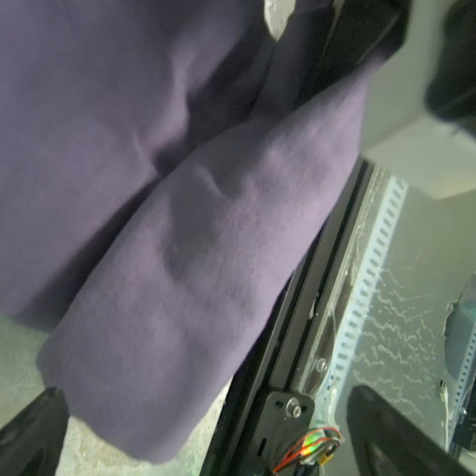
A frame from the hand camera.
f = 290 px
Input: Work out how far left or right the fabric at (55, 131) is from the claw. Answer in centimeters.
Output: left by 7.5
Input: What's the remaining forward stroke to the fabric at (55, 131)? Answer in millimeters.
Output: 85
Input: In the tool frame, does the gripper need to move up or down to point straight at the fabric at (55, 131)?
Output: up
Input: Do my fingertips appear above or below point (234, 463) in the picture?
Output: above
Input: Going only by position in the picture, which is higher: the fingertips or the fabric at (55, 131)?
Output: the fabric at (55, 131)
